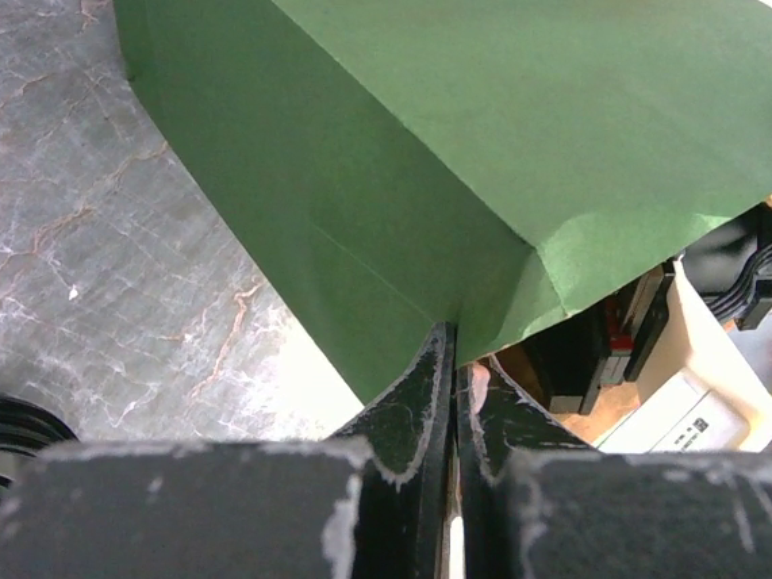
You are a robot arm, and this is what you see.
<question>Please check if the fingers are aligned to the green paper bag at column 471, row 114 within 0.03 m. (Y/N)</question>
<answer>N</answer>
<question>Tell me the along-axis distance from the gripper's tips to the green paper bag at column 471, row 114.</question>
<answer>1.1 in</answer>
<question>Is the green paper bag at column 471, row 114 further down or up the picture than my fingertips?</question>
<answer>up</answer>
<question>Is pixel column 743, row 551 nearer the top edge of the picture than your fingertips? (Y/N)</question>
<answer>N</answer>
